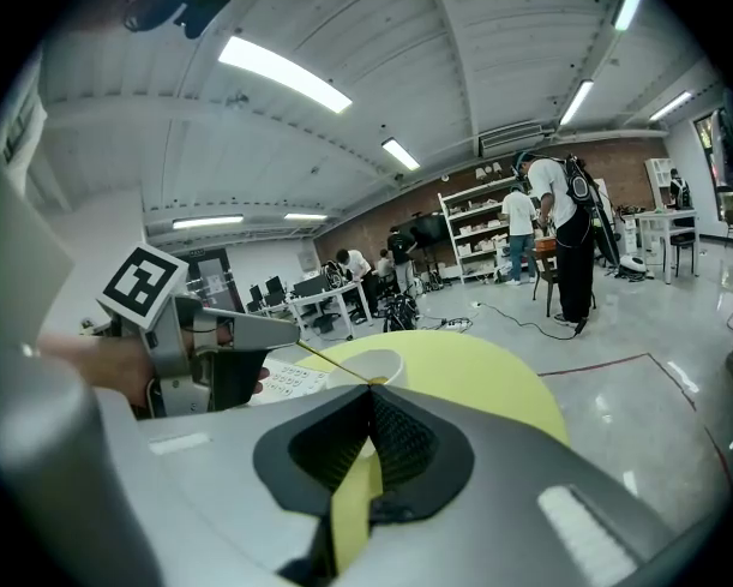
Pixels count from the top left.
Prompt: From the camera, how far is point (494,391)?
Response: 0.7 feet

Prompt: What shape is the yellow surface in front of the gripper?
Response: It looks round, with a smoothly curved edge.

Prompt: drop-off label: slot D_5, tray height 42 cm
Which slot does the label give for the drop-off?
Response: D_5

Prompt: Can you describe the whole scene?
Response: A gripper is held over a yellow table with a white container on it, and another device with a black-and-white square marker is reaching in from the left. Behind it is a workshop-like room with several people standing or bending over desks, white shelves, and long ceiling lights.

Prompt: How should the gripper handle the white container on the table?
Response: Grip it gently by its side or rim and keep it upright so it doesn't tip over.

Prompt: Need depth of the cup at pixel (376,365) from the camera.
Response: 0.8 feet

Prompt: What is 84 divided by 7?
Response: 12

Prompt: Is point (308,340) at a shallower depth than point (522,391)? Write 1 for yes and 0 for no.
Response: 0

